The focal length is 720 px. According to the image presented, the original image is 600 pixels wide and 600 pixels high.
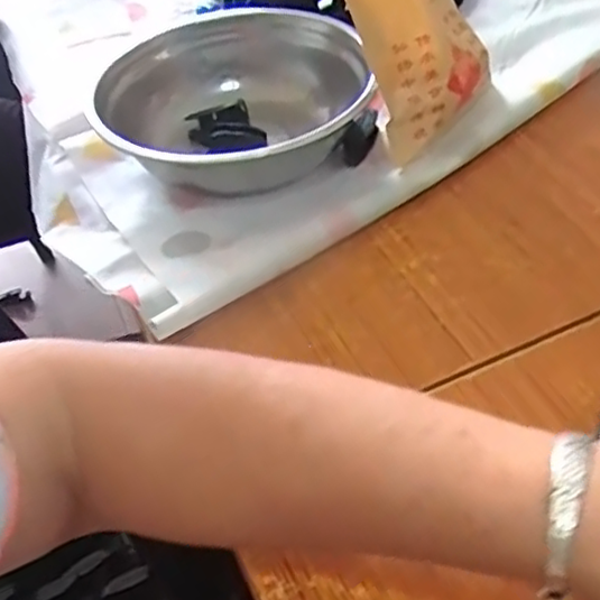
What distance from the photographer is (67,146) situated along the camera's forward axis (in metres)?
0.565

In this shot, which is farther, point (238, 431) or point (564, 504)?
point (238, 431)

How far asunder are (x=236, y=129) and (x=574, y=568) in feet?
1.365

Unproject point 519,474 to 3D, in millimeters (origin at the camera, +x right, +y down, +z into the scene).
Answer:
(72, 57, 237)

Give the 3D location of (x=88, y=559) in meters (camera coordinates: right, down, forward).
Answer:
(-0.223, 0.273, 0.763)

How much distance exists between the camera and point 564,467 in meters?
0.233

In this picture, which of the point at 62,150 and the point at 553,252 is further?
the point at 62,150

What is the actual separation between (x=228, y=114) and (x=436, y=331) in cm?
25.1

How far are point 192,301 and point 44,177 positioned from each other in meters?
0.225

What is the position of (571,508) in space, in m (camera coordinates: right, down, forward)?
(0.084, 0.065, 0.223)

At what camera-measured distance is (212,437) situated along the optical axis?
0.870 ft

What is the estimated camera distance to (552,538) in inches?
8.80

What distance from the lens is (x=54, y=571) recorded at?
76.6 centimetres

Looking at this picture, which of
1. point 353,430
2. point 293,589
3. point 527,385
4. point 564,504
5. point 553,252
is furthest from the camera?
point 553,252

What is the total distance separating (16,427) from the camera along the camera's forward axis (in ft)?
0.838

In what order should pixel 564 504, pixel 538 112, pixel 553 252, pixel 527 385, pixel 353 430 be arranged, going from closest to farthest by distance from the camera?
pixel 564 504, pixel 353 430, pixel 527 385, pixel 553 252, pixel 538 112

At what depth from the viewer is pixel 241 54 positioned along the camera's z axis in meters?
0.592

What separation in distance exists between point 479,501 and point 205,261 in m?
0.261

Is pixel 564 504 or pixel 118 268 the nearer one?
pixel 564 504

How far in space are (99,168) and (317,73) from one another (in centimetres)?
17.9

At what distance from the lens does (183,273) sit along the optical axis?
44.4cm

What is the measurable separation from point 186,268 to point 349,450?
9.00 inches

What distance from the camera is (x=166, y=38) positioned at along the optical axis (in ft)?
1.885
